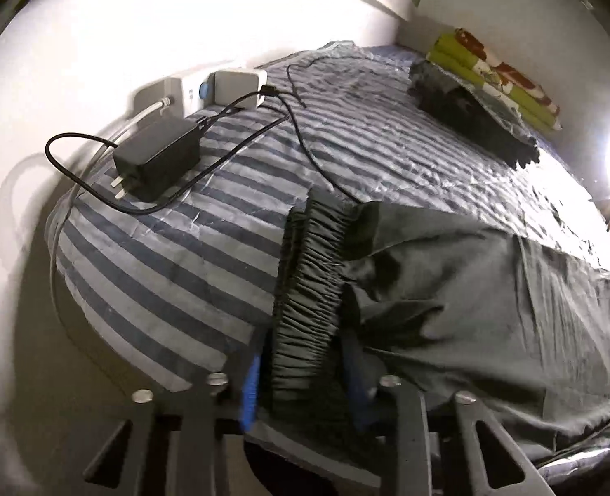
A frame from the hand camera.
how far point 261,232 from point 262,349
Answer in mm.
88 millimeters
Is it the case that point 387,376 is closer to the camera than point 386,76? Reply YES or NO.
YES
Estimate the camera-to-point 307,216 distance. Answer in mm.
129 millimeters
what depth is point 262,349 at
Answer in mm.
97 millimeters
